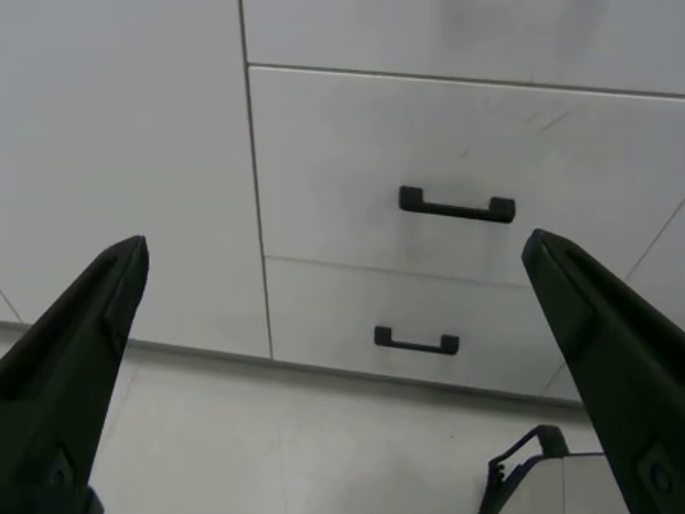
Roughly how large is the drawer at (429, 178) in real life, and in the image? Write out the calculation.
Physical size ~ 35.1 cm
Edge pixels: (258, 166), (682, 197)
Apparent size = sqrt((682 - 258)**2 + (197 - 166)**2) = 425 px
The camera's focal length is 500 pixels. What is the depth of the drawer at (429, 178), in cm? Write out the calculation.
Depth = focal length * physical size / apparent size = 500 * 35.1 / 425 = 41.3 cm
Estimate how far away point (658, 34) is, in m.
0.32
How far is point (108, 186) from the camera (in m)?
0.49
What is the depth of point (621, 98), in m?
0.35
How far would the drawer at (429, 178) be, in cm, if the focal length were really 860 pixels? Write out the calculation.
Depth = focal length * physical size / apparent size = 860 * 35.1 / 425 = 71.0 cm
